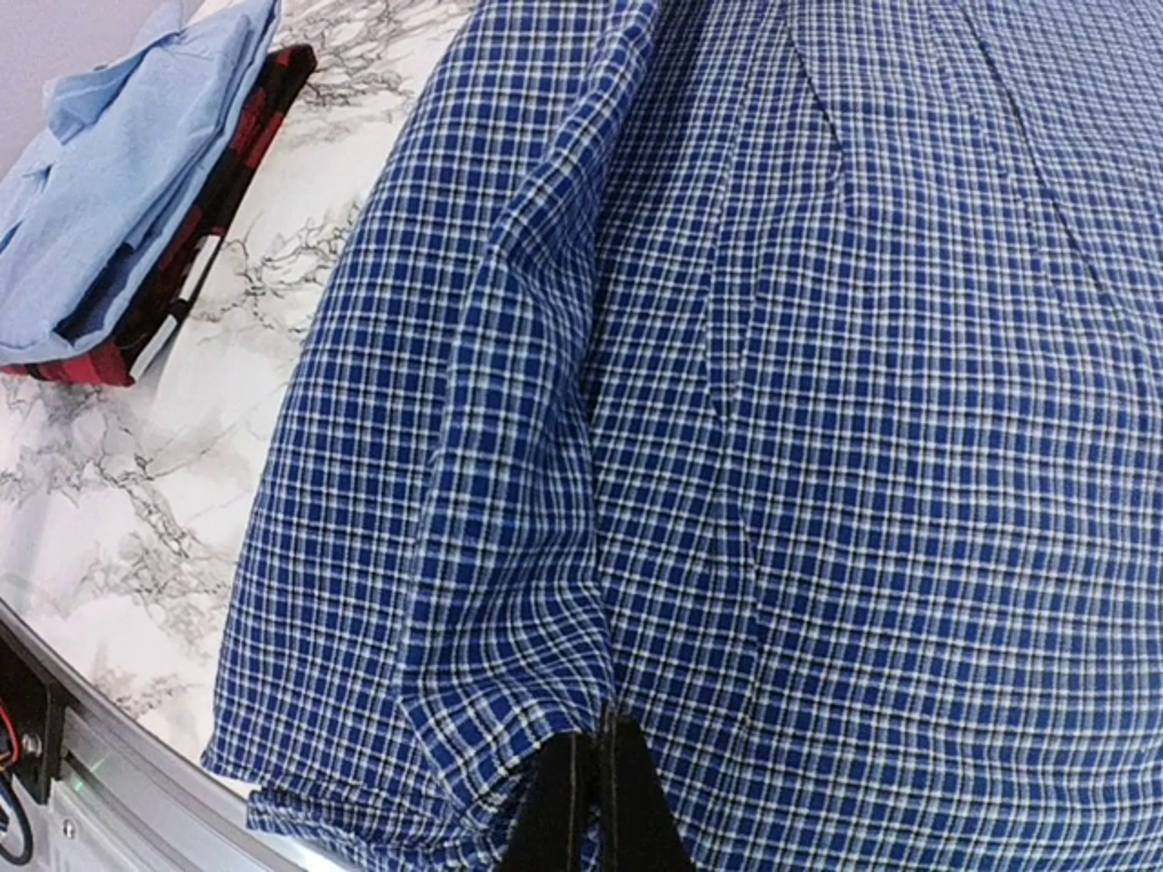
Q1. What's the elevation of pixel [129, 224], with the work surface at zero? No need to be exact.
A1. 5 cm

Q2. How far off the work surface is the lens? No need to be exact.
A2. 15 cm

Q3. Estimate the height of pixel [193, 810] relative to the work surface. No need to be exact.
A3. 0 cm

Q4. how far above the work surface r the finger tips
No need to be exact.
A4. 5 cm

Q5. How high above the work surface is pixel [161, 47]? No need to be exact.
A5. 6 cm

